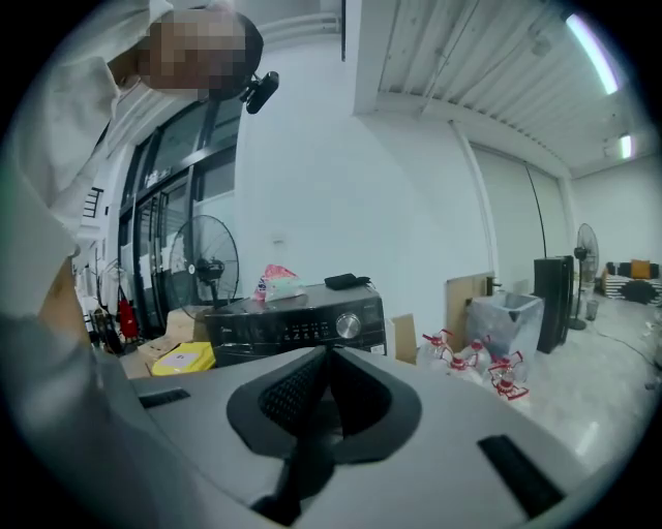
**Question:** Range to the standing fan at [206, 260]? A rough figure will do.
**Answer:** Approximately 96 centimeters

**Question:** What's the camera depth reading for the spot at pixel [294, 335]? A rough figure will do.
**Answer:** Approximately 41 centimeters

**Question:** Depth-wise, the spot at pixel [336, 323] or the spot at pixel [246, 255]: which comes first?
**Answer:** The spot at pixel [336, 323]

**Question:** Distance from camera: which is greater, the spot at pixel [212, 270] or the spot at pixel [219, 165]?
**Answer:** The spot at pixel [219, 165]

